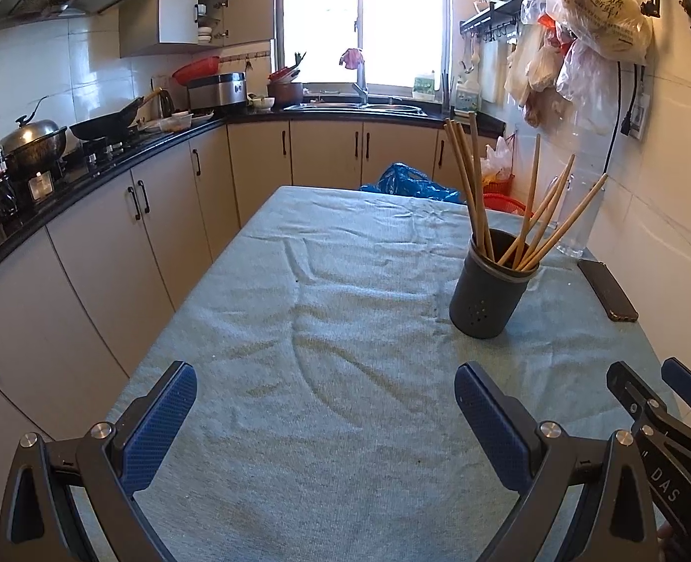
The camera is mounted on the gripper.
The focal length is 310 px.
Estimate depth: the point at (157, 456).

0.2 feet

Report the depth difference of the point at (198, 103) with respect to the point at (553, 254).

2.6 feet

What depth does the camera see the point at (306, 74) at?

5.7 feet

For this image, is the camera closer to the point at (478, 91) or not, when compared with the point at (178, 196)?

no

